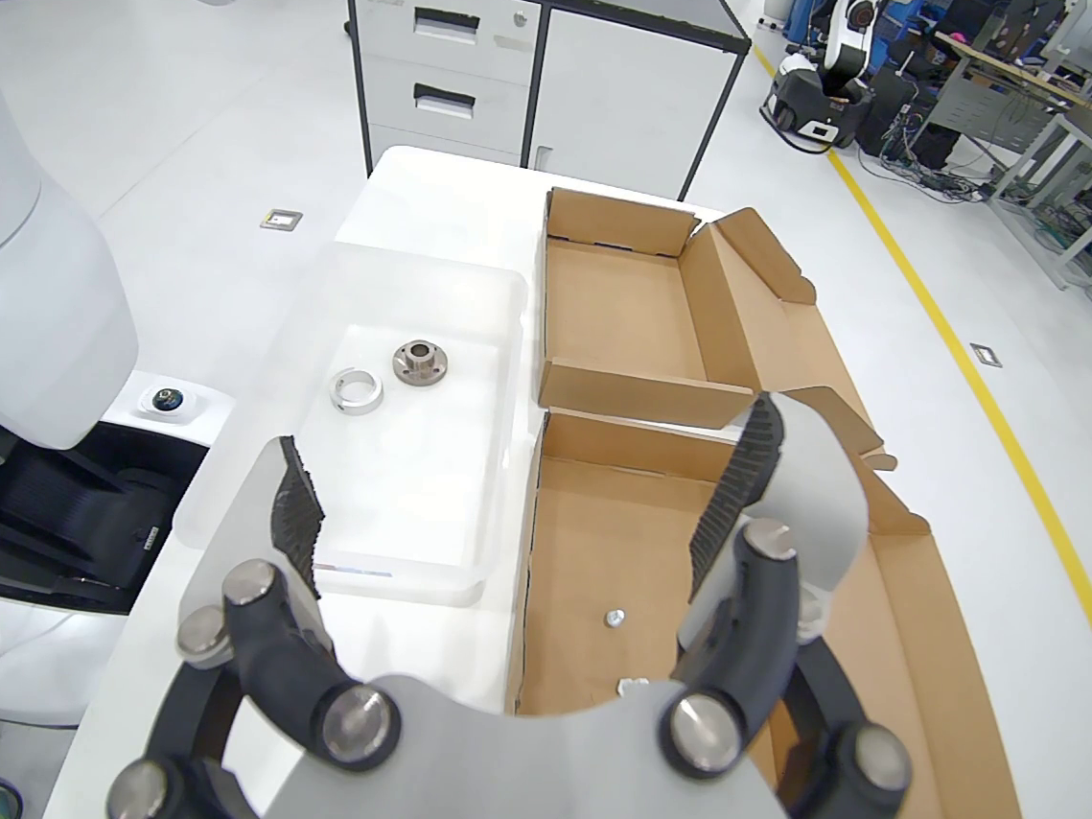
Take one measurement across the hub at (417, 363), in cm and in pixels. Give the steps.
Real size ≈ 5.5 cm
Edge pixels: (392, 363), (447, 363)
Size in the image = 447 - 392 = 55 px
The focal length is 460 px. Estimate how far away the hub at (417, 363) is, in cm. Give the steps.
Distance = focal length × real size / size in the image = 460 × 5.5 / 55 = 46.0 cm
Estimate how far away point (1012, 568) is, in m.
1.309
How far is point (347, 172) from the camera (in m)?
1.961
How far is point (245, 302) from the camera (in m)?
1.466
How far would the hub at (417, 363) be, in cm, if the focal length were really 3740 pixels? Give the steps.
Distance = focal length × real size / size in the image = 3740 × 5.5 / 55 = 374.0 cm
